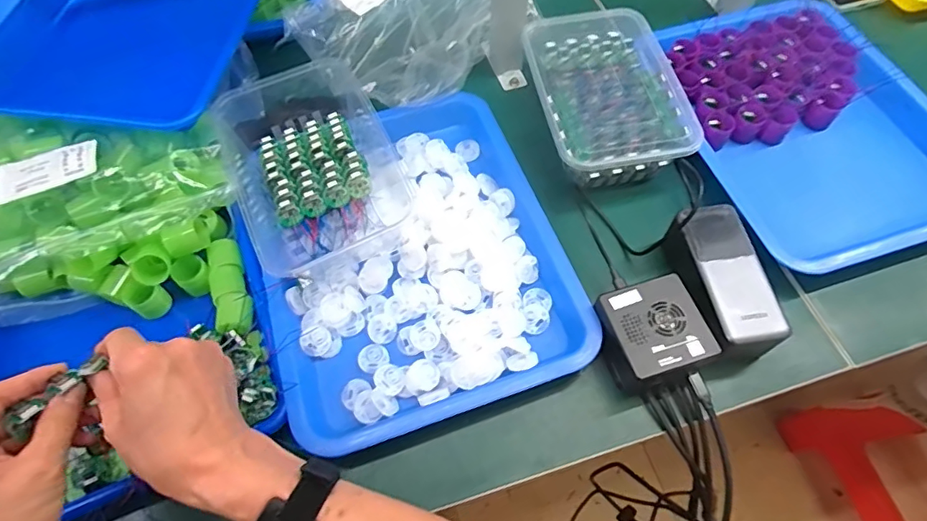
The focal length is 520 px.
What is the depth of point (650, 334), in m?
0.414
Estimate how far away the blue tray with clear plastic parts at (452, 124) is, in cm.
48.9
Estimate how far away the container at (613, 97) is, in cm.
56.1
